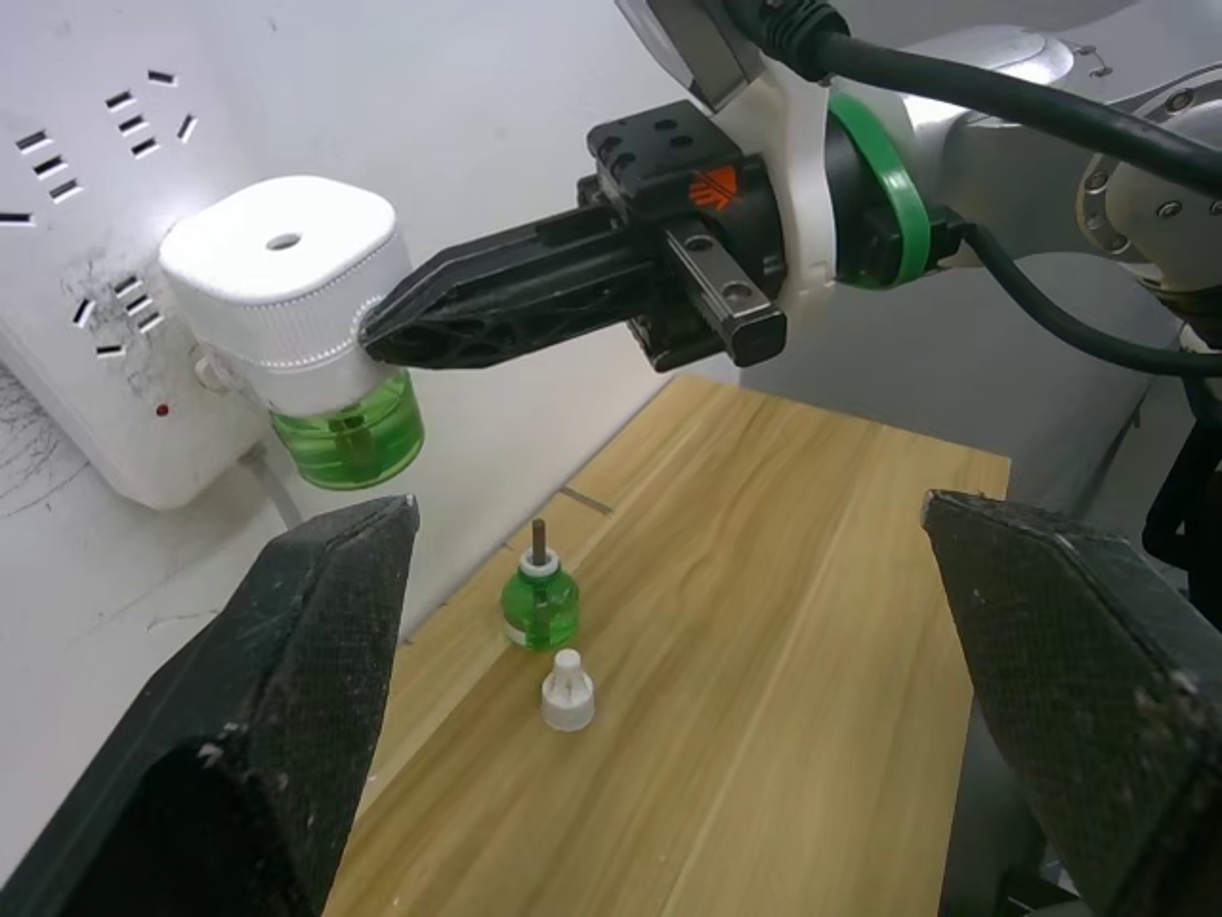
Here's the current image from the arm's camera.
Prompt: 1.3 centimeters wide hole, the white cap pass or not
Write 1 for yes and 0 for no.
Response: 0

Prompt: Where along the depth axis is the green liquid bottle, counting from the camera?
Response: 20.4 centimeters

